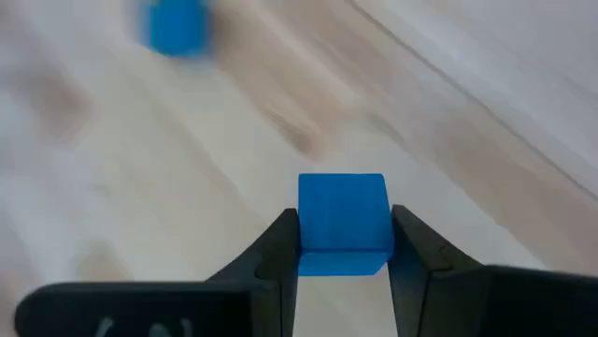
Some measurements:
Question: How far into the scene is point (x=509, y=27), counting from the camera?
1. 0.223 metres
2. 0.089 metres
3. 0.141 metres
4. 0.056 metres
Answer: 3. 0.141 metres

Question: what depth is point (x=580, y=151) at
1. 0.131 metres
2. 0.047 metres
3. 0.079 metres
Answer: 1. 0.131 metres

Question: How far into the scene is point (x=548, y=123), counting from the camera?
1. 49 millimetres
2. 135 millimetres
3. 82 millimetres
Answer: 2. 135 millimetres

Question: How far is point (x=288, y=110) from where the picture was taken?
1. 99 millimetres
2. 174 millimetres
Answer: 2. 174 millimetres

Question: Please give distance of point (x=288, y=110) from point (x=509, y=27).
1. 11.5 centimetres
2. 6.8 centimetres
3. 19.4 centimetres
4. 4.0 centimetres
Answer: 1. 11.5 centimetres

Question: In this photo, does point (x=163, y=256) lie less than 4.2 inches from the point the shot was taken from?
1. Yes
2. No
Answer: 2. No

